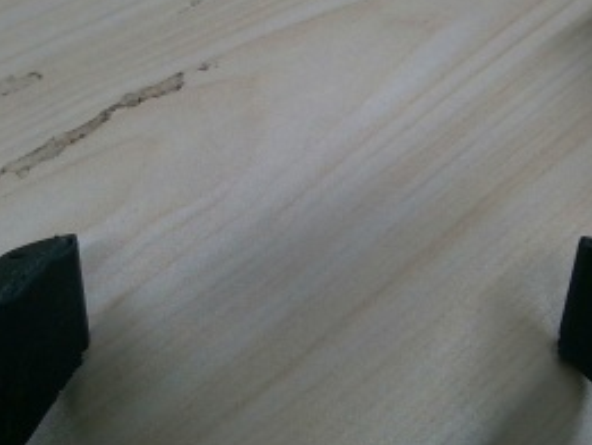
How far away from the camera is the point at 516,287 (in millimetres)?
109

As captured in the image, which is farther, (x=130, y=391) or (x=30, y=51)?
(x=30, y=51)

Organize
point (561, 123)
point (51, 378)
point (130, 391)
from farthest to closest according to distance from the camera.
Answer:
point (561, 123), point (130, 391), point (51, 378)

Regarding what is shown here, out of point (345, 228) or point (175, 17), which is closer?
point (345, 228)

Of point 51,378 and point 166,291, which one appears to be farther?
point 166,291

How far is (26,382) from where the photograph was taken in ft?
0.221

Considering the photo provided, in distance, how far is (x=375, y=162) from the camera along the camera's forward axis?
0.397 feet

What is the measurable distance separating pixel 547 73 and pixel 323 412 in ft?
0.351

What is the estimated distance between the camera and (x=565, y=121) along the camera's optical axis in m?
0.129

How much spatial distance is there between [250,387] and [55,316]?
41mm

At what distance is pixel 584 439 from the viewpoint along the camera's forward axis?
0.317 ft

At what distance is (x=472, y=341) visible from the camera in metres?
0.104

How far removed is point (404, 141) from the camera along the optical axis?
0.124 meters

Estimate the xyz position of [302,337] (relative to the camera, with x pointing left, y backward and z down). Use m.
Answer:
(-0.001, -0.102, 0.024)

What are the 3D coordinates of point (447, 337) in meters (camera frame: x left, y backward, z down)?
(-0.032, -0.104, 0.024)

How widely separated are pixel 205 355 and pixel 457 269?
0.058 meters

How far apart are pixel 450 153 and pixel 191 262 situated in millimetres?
68

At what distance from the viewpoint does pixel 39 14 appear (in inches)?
5.43

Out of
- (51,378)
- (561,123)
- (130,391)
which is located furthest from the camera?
(561,123)

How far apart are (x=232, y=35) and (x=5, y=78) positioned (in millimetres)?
62

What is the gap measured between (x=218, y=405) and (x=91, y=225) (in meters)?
0.049

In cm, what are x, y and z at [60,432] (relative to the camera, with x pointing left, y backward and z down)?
(4.5, -9.2, 4.0)

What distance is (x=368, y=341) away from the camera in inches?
4.04
